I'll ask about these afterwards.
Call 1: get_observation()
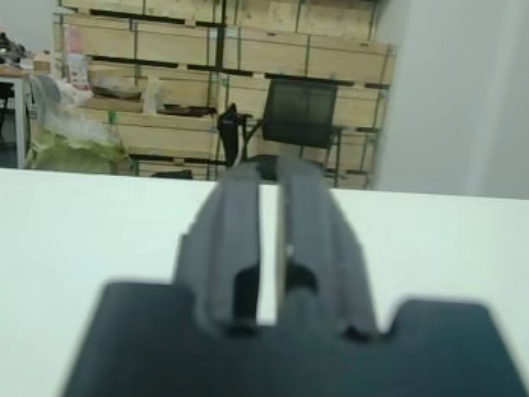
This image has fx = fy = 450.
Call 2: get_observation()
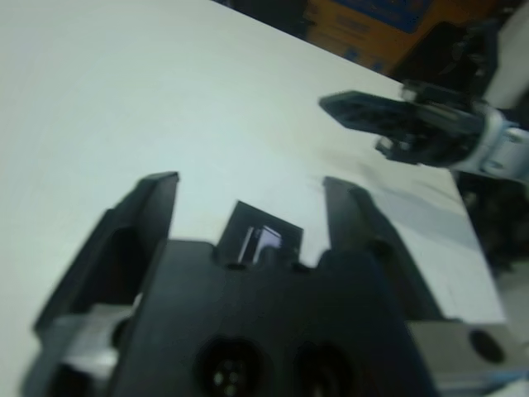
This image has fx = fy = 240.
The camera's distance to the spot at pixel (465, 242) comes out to 0.27m.
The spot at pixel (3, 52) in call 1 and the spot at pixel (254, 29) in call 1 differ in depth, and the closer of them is the spot at pixel (254, 29) in call 1.
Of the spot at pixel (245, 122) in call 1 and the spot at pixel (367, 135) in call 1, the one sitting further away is the spot at pixel (367, 135) in call 1.
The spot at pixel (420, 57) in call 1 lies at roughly 2.55m from the camera.
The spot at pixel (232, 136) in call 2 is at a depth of 0.29m.
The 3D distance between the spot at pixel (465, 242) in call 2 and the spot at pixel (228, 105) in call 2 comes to 0.33m.
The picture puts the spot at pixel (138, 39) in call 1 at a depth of 2.73m.
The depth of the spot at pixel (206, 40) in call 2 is 0.48m.
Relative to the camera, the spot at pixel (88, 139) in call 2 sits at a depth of 0.23m.
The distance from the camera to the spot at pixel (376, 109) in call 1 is 2.87m.
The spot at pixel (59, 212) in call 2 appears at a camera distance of 0.18m.
